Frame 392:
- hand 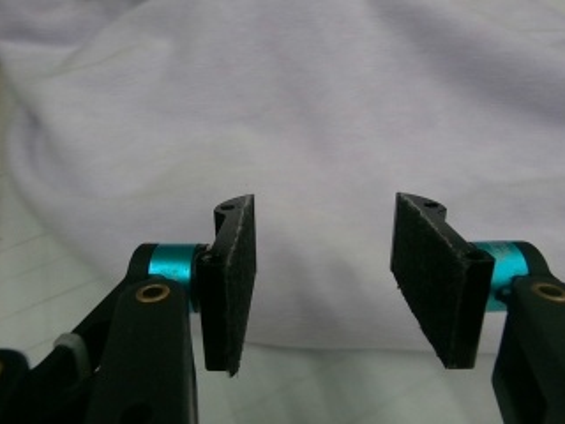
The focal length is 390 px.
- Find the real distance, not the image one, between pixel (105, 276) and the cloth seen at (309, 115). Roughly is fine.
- 14 centimetres
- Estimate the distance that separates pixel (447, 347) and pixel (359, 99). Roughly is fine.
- 18 centimetres
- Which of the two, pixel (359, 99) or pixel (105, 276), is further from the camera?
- Pixel (359, 99)
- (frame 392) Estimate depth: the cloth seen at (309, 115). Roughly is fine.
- 22 centimetres
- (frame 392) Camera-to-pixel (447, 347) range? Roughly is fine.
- 7 centimetres
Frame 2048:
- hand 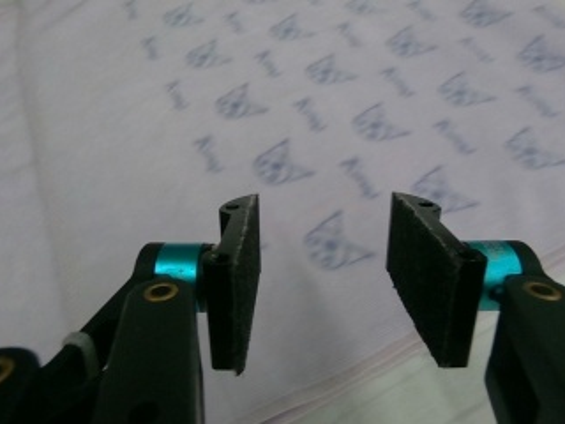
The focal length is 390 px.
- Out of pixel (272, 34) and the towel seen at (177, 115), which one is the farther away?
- Pixel (272, 34)
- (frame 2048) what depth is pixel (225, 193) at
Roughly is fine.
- 20 centimetres
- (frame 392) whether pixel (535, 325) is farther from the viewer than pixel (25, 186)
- No
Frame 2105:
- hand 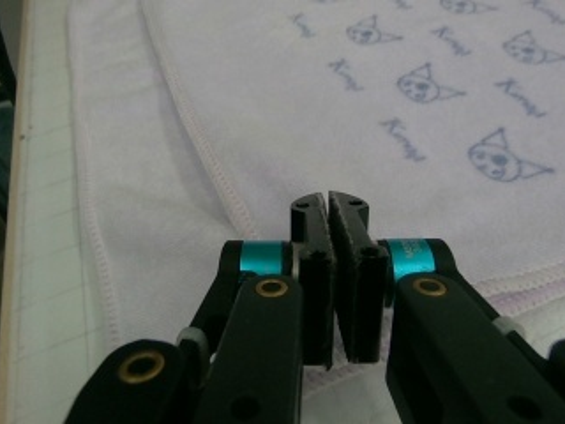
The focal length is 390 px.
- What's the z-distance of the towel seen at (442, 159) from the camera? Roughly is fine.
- 16 centimetres
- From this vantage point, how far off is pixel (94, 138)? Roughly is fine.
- 19 centimetres
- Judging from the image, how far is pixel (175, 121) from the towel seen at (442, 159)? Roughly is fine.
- 13 centimetres
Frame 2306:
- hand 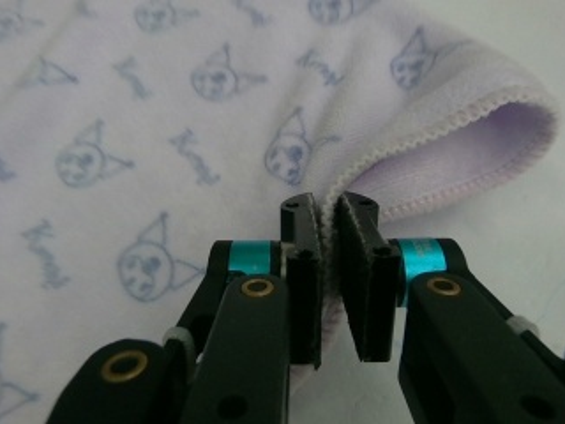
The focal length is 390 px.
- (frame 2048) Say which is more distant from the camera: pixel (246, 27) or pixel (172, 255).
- Pixel (246, 27)
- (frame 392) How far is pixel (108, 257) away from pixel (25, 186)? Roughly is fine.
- 8 centimetres
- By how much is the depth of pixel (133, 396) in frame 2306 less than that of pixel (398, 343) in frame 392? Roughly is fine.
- 9 centimetres
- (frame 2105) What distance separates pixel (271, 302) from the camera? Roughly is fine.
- 7 centimetres
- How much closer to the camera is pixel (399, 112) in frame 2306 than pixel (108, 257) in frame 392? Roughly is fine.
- 5 centimetres
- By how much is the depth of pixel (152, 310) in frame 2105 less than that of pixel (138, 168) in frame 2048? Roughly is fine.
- 7 centimetres
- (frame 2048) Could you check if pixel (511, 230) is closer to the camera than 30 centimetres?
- Yes
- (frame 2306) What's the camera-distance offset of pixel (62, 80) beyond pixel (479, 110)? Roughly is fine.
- 7 centimetres
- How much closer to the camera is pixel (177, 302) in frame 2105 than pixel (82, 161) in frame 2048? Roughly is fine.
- 8 centimetres
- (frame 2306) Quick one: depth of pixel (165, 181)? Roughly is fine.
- 14 centimetres
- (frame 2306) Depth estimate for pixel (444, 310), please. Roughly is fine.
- 6 centimetres
